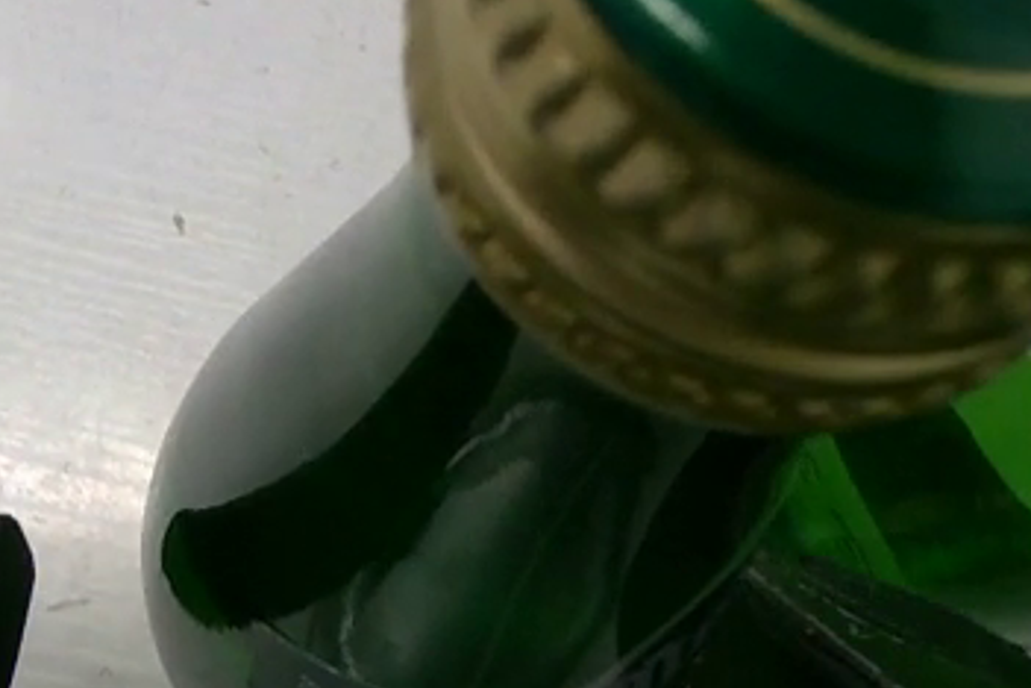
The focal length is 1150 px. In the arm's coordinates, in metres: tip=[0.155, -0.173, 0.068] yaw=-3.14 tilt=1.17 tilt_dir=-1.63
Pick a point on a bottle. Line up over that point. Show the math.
Bottle: at (815, 98)
Spot straight below the gripper: (349, 558)
Error right in the picture ≈ 0.010 m
Error up in the picture ≈ 0.005 m
Picture right, in the arm's axes = (cos(yaw), sin(yaw)) = (cos(-3.14), sin(-3.14)) = (-1.000, -0.002)
Picture up, in the arm's axes = (-sin(yaw), cos(yaw)) = (0.002, -1.000)
Move = error right · picture right + error up · picture up = 0.010 · (-1.000, -0.002) + 0.005 · (0.002, -1.000) = (-0.010, -0.005) m
New position = tip + move = (0.155, -0.173) + (-0.010, -0.005) = (0.145, -0.178) m
Distance to move = √((-0.010)² + (-0.005)²) = 0.011 m
Lined up before moving (within 0.02 m)? 0.011 < 0.02, so yes
